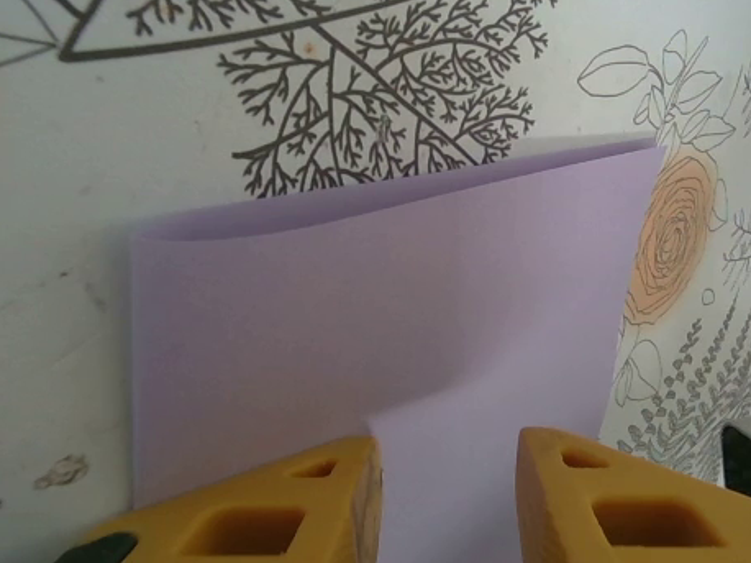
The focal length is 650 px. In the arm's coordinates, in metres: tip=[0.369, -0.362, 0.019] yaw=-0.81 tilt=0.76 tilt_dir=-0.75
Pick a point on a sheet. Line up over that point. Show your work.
Sheet: at (410, 286)
Where the gripper would land: (414, 438)
Error right in the image ≈ 0.000 m
Error up in the image ≈ 0.026 m
Image right, in the arm's axes = (cos(yaw), sin(yaw)) = (cos(-0.81), sin(-0.81)) = (0.689, -0.724)
Image up, in the arm's axes = (-sin(yaw), cos(yaw)) = (0.724, 0.689)
Move = error right × image right + error up × image up = 0.000 × (0.689, -0.724) + 0.026 × (0.724, 0.689) = (0.019, 0.018) m
Goal = tip + move = (0.369, -0.362) + (0.019, 0.018) = (0.388, -0.344) m
Distance to move = √(0.019² + 0.018²) = 0.026 m
Lined up to begin with (within 0.02 m)? 0.026 ≥ 0.02, so no
